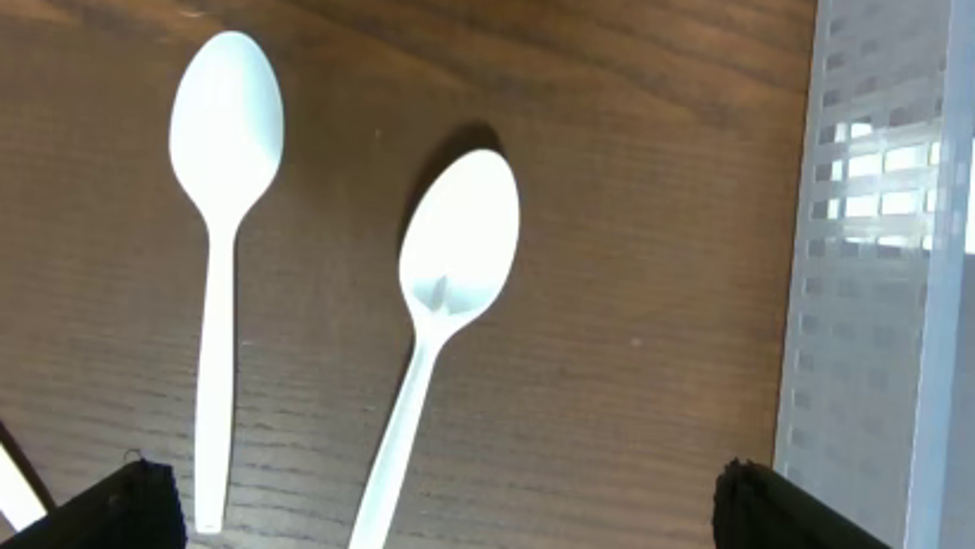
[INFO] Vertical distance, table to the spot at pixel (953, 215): 8.6 cm.
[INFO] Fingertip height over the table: 17.7 cm.
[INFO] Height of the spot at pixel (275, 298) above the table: 0.0 cm.
